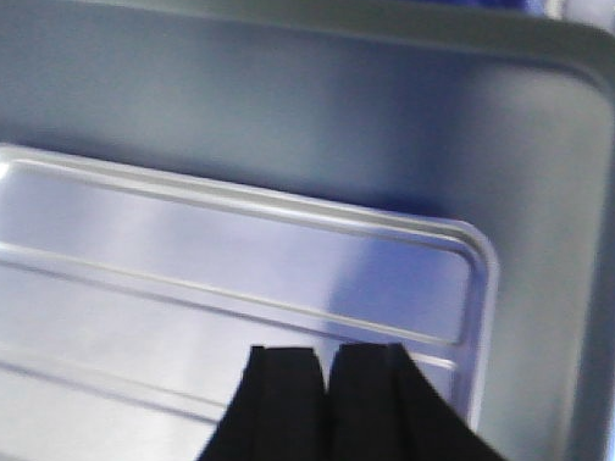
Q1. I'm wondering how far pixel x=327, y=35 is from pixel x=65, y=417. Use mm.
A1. 203 mm

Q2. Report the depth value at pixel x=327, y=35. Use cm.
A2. 26.8 cm

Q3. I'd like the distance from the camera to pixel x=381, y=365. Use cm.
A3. 9.9 cm

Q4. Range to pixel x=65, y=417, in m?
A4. 0.267 m

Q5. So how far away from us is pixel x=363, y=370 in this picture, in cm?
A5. 9.8 cm

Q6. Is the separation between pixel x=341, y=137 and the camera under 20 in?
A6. Yes

